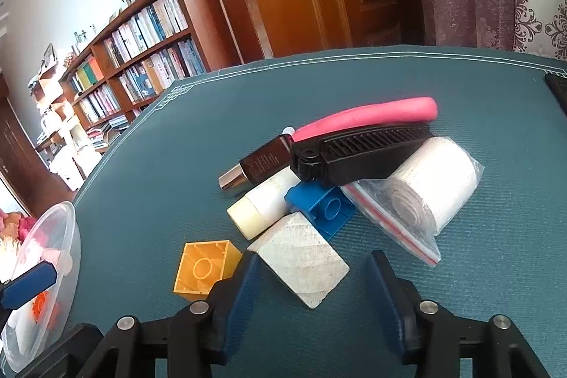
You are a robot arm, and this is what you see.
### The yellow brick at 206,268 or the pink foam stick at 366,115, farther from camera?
pink foam stick

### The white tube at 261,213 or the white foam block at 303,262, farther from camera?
white tube

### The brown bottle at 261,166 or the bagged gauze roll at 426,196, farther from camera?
brown bottle

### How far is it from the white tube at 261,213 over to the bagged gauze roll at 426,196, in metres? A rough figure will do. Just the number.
0.09

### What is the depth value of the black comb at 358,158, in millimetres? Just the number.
119

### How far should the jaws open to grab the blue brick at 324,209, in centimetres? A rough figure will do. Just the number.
2

